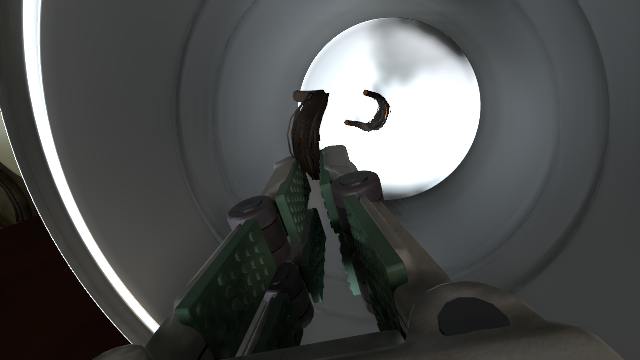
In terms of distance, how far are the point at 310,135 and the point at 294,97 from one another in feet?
0.138

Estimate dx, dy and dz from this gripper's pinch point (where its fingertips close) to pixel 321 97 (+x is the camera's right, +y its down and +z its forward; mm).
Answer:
(-1, -53, -3)

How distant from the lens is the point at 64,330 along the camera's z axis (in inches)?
14.24

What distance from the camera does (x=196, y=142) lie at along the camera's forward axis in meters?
0.214

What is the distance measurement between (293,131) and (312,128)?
1.0cm

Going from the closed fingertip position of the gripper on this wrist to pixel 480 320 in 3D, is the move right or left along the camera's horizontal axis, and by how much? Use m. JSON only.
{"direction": "right", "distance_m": 0.019}

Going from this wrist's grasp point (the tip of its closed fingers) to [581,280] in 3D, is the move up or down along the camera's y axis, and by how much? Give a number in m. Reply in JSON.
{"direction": "down", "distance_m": 0.030}

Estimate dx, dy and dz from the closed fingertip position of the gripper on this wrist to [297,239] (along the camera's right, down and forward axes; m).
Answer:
(-0.009, 0.007, -0.028)

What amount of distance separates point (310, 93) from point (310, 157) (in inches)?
1.18

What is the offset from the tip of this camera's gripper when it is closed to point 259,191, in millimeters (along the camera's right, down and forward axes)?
(-61, -4, 144)

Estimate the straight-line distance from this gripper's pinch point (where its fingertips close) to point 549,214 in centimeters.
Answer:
13.0

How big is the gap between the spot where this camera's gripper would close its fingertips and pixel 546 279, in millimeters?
121

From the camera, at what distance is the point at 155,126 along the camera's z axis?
0.182 meters

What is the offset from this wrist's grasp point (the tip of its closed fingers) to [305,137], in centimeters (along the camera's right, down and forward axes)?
(-0.8, -3.4, -0.7)

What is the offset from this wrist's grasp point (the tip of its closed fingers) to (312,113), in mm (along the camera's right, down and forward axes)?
(-4, -44, -8)

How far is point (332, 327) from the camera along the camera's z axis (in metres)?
0.202

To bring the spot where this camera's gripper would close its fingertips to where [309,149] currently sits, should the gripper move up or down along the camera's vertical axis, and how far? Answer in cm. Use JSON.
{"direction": "up", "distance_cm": 2.9}

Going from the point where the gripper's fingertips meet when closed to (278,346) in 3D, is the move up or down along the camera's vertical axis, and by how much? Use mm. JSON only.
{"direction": "down", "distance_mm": 35}

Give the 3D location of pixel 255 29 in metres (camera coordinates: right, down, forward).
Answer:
(-0.048, -0.112, 0.205)

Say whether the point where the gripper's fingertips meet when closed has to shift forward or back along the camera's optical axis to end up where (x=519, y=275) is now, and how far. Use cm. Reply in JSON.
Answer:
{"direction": "forward", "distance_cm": 3.1}
